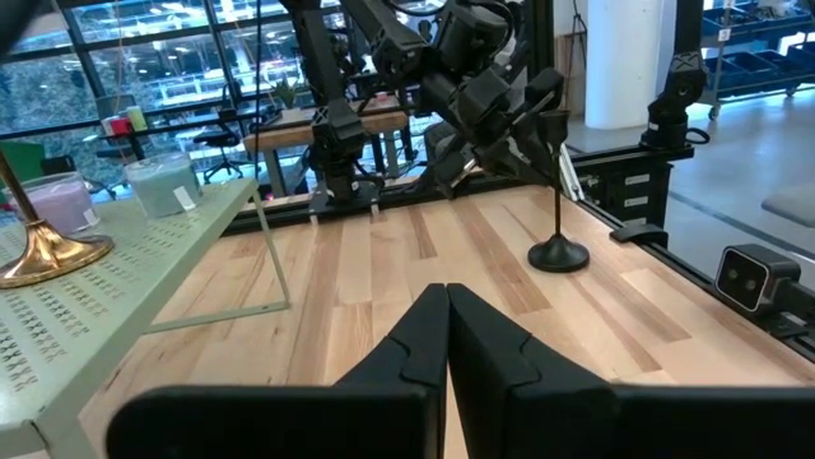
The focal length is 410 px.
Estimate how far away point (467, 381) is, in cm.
8.1
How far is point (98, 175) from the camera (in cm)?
422.6
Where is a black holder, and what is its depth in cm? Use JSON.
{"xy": [558, 255], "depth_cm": 48.6}
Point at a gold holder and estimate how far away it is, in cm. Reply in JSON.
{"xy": [55, 255], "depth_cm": 26.8}
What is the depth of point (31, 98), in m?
4.014
